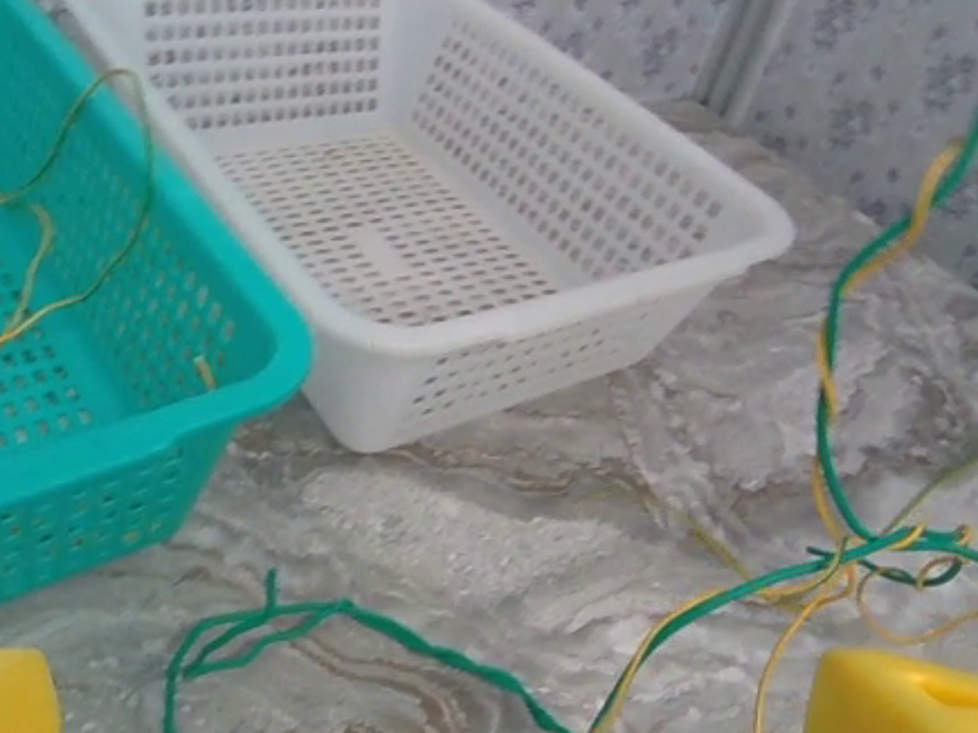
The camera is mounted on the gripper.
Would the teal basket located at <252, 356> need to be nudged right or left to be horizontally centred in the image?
right

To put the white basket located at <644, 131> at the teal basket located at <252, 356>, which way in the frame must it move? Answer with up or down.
down

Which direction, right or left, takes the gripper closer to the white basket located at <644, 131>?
right

